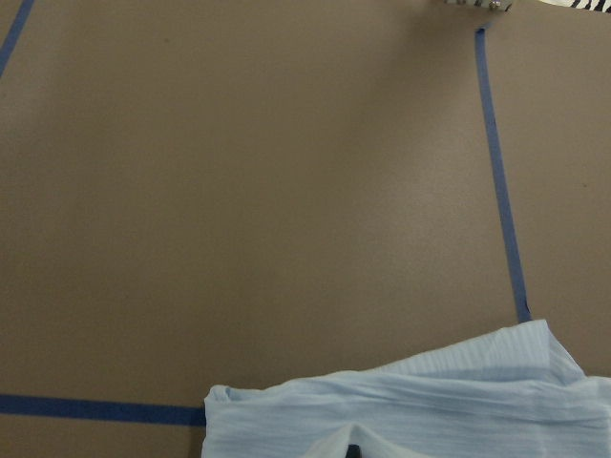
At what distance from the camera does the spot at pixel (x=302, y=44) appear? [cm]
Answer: Maybe 38.6 centimeters.
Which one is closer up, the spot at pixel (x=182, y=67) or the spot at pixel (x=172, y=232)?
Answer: I'd say the spot at pixel (x=172, y=232).
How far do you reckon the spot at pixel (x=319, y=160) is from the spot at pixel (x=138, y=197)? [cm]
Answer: My estimate is 13.3 centimeters.
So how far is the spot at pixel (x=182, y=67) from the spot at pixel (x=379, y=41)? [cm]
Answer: They're about 17.4 centimeters apart.
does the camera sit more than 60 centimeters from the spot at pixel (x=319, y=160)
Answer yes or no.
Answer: no
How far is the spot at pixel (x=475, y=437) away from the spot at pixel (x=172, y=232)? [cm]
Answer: About 23.2 centimeters, straight-line.
